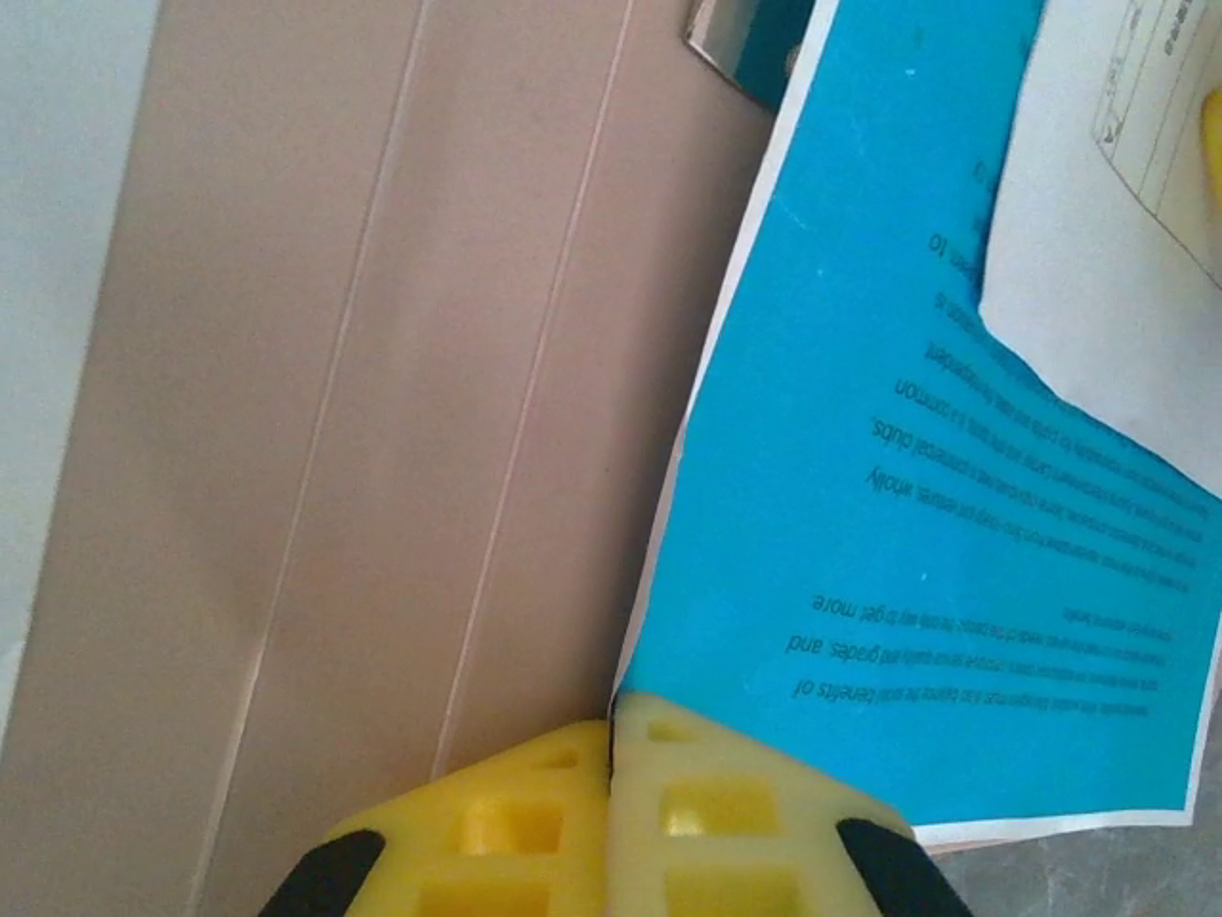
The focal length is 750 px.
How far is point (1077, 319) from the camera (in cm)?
13.3
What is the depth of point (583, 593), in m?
0.09
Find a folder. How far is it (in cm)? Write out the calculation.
Position in the image: (384, 480)
Endpoints: (77, 402), (647, 522)
Span in the image = sqrt((647 - 77)^2 + (522 - 402)^2) = 582 px
Real span ≈ 6.0 cm
Depth = focal length * real span / span in the image = 750 * 6.0 / 582 = 7.7 cm
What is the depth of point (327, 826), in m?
0.08
